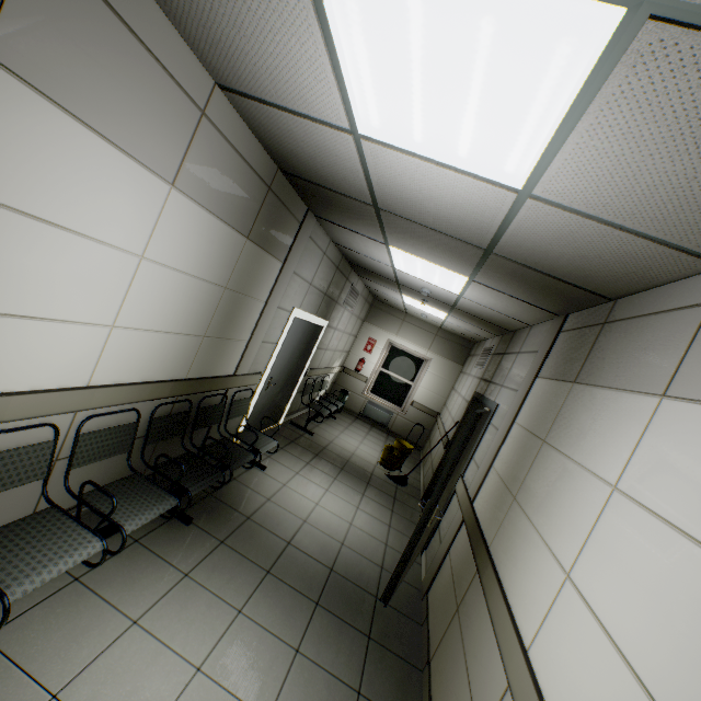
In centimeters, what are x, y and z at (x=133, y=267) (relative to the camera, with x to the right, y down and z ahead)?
(-140, -53, 226)

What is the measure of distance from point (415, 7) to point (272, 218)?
2.55 metres

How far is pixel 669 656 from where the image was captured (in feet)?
3.68

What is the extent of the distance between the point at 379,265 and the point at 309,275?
1079 millimetres

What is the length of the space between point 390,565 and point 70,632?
2990 mm

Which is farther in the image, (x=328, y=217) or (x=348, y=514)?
(x=348, y=514)

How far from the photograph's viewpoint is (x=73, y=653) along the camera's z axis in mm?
1933

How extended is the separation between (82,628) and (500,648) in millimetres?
2401

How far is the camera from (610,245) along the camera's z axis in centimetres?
195

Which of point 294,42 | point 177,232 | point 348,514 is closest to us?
point 294,42

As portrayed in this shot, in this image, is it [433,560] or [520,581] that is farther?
[433,560]

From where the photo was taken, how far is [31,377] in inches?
77.5

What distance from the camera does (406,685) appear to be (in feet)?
8.72

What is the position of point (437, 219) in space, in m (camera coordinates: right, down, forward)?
(0.66, -0.99, 2.66)

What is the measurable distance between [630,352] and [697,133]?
1.38 meters

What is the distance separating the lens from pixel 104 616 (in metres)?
2.18

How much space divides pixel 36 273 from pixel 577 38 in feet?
7.89

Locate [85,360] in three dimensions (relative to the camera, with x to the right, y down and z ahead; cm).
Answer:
(-170, 7, 225)

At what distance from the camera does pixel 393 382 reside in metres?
10.0

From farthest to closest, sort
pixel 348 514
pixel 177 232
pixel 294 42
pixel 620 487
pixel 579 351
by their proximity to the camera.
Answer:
pixel 348 514, pixel 579 351, pixel 177 232, pixel 620 487, pixel 294 42

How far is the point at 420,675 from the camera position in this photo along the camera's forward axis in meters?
2.79

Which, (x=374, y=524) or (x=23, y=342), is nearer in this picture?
(x=23, y=342)

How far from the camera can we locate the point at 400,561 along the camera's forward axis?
10.9 feet
